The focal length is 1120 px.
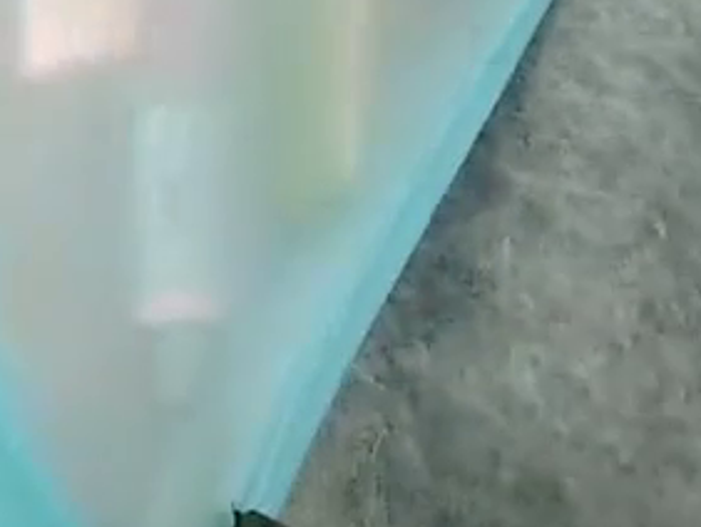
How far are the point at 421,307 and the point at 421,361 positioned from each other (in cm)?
1.1

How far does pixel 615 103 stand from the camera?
0.791 ft

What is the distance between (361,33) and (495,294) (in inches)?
2.34

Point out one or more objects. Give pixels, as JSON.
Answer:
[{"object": "pouch wall", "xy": [257, 85]}]

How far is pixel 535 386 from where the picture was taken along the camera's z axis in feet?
0.720

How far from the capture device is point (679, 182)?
238 millimetres

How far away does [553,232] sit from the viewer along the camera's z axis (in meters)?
0.230

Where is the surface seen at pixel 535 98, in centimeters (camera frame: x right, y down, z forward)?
(3.7, -3.3, 23.8)

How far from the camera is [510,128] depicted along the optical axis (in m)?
0.235

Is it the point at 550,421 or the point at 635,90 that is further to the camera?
the point at 635,90

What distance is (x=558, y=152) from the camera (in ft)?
0.772

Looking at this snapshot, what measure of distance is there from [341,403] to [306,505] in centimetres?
2.1

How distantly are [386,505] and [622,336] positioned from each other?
59 millimetres

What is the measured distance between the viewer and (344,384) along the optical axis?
0.212 m

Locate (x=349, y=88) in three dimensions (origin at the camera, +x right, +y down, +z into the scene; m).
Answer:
(0.000, -0.029, 0.190)

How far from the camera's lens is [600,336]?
0.225 metres
